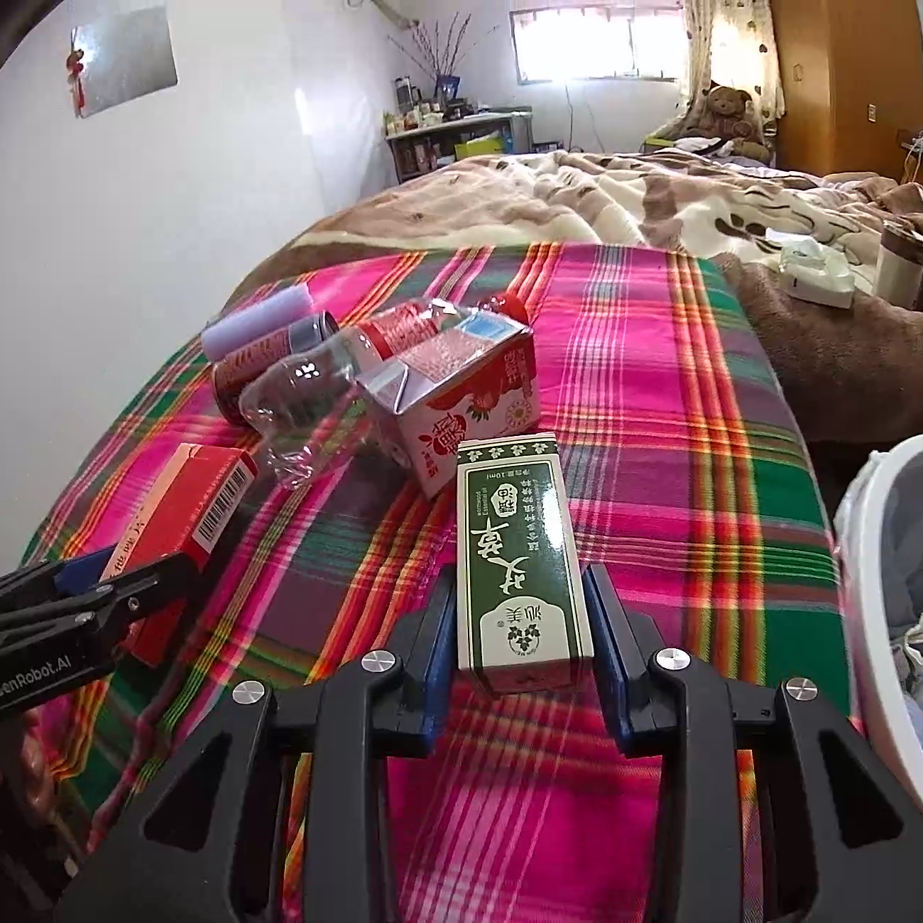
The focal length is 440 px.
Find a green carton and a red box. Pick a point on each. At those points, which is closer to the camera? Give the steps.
Green carton: at (518, 561), depth ≈ 10.3 cm
Red box: at (188, 498), depth ≈ 15.6 cm
Comparison: 10.3 < 15.6
Closer to the camera: green carton
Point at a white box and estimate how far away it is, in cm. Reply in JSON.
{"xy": [816, 277], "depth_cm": 40.2}
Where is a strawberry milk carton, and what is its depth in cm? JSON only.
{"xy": [458, 405], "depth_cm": 17.1}
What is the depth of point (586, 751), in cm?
11.0
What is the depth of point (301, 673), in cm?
13.7
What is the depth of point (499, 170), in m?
1.091
